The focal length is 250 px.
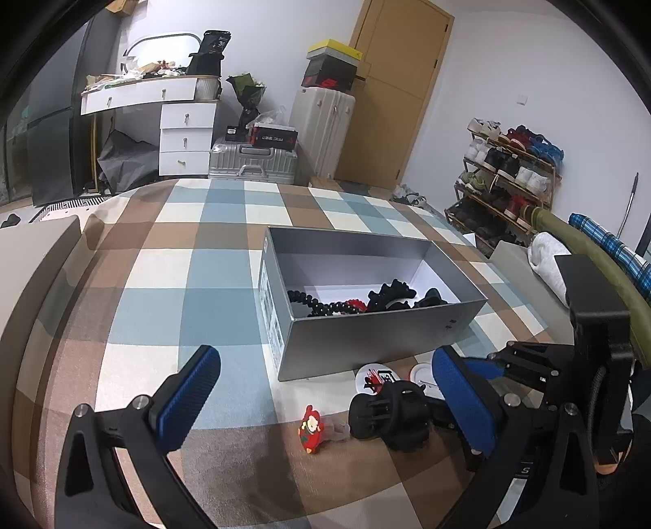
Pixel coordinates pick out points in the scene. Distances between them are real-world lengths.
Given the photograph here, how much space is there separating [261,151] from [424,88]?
177.8cm

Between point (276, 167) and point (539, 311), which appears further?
point (276, 167)

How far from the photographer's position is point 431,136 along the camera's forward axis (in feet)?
6.225

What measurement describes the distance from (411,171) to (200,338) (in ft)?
8.108

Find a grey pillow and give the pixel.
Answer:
[36, 252]

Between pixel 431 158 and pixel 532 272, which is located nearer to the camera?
pixel 532 272

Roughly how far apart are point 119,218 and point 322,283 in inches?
11.50

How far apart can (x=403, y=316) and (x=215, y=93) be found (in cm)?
163.5

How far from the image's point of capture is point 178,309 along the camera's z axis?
0.180 meters

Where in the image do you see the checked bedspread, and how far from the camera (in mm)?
(184,284), 203 mm

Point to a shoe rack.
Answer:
[504, 182]

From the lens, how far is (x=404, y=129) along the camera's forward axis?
1972mm

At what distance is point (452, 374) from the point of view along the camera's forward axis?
0.086 metres

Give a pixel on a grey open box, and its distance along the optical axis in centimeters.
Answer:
[367,337], 15.7 centimeters

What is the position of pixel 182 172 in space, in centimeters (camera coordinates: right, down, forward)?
(-88.7, -65.4, 126.4)

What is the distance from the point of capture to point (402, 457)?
0.131 meters

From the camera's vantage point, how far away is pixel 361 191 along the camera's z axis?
2.049 m

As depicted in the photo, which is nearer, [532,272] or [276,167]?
[532,272]

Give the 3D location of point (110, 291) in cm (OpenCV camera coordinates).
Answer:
(-19.7, 1.2, 16.6)

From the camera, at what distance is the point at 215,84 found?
3.392ft

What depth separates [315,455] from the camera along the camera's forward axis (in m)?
0.124

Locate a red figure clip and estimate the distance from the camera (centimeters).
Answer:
[312,424], 12.4 centimeters

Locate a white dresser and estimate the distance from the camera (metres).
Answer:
(187, 139), 1.146 metres
